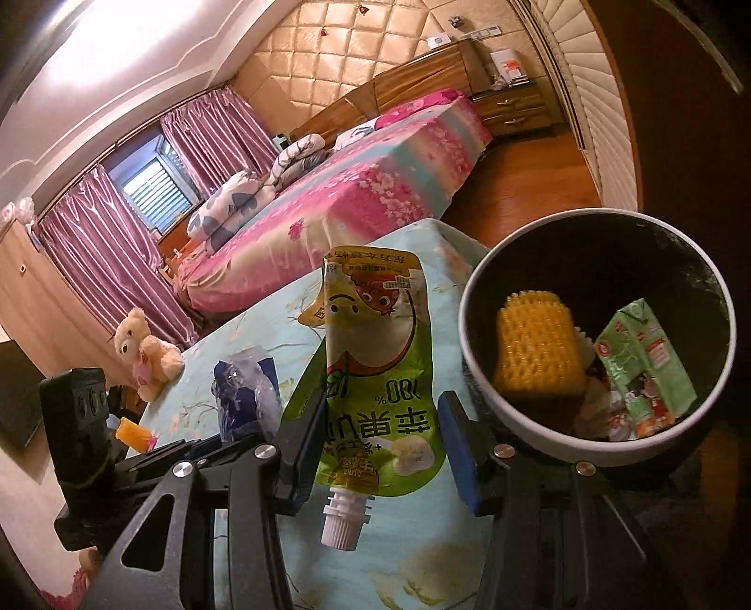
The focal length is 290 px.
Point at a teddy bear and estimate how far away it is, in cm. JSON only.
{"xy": [157, 363], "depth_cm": 54.2}
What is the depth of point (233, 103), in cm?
218.6
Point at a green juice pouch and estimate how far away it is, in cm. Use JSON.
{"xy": [384, 447], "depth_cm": 10.9}
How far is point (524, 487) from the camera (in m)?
0.062
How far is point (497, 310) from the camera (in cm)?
19.7
